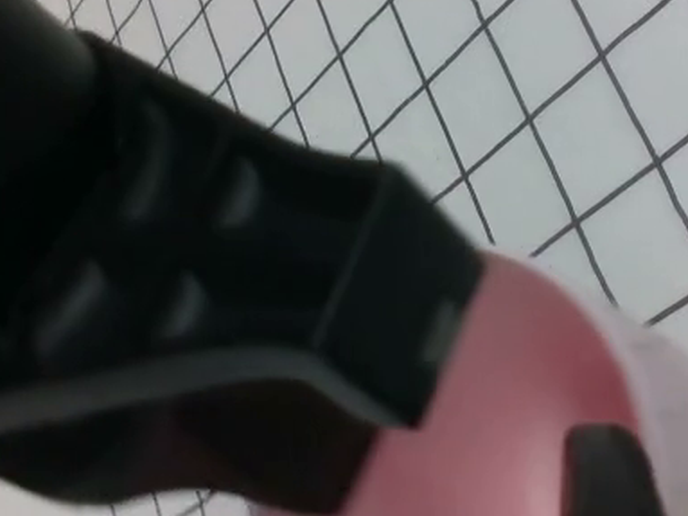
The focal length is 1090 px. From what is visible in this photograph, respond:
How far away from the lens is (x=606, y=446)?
0.107 m

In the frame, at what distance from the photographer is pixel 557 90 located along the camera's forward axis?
0.440m

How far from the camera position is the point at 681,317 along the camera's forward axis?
384 millimetres

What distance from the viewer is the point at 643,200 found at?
0.403m

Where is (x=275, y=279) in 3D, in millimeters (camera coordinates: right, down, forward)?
(-7, 2, 120)

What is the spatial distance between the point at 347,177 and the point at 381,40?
408mm

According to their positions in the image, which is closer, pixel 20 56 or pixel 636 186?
pixel 20 56

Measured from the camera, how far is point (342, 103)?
0.533 metres

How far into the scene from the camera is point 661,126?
0.402 metres

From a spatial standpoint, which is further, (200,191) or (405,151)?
(405,151)

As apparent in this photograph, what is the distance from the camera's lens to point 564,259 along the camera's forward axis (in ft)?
1.395

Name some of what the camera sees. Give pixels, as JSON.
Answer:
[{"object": "cup", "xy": [516, 400]}]

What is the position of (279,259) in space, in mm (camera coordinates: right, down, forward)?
(-7, 0, 119)

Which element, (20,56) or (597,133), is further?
(597,133)

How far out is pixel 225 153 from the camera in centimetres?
12.1

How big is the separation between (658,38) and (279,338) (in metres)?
0.326

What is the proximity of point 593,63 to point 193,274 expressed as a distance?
336 mm

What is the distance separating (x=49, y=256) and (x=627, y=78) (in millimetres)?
326
